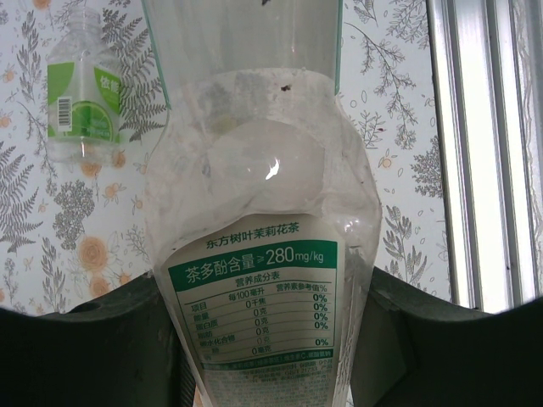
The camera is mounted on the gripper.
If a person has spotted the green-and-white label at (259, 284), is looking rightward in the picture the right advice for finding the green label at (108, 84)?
No
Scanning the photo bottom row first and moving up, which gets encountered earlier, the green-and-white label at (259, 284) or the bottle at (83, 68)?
The green-and-white label
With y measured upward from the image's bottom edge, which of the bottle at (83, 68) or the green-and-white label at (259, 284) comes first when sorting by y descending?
The bottle
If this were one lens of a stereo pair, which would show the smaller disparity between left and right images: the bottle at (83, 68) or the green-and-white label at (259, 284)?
The bottle
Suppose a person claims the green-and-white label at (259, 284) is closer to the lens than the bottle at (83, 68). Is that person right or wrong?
Right
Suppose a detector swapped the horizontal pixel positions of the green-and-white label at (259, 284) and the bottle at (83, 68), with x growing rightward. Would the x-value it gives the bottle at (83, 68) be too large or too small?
Too large
